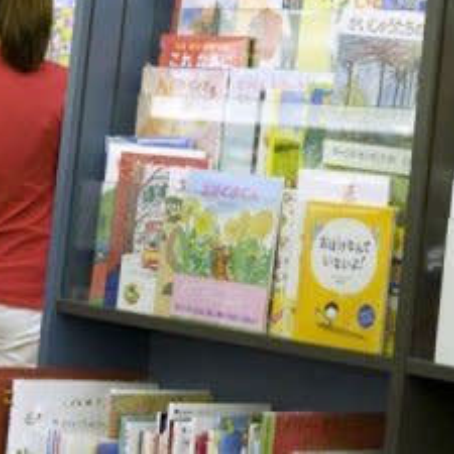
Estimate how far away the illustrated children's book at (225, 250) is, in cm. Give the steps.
Edge pixels: (226, 172), (226, 326)
Physical span ≈ 24.5 cm
Apparent span = 326 - 172 = 154 px
Focal length ≈ 1720 px
Distance = focal length * physical span / apparent span = 1720 * 24.5 / 154 = 273.6 cm
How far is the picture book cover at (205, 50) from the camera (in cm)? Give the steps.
Edge pixels: (159, 50), (252, 53)
Physical span ≈ 16.4 cm
Apparent span = sqrt((252 - 159)^2 + (53 - 50)^2) = 93 px
Distance = focal length * physical span / apparent span = 1720 * 16.4 / 93 = 303.3 cm
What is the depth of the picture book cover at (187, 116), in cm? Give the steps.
Edge pixels: (212, 68), (212, 167)
Physical span ≈ 17.2 cm
Apparent span = 167 - 68 = 99 px
Distance = focal length * physical span / apparent span = 1720 * 17.2 / 99 = 298.8 cm
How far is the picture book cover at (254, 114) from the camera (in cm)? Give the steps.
Edge pixels: (226, 92), (325, 92)
Physical span ≈ 16.5 cm
Apparent span = 325 - 226 = 99 px
Distance = focal length * physical span / apparent span = 1720 * 16.5 / 99 = 286.7 cm
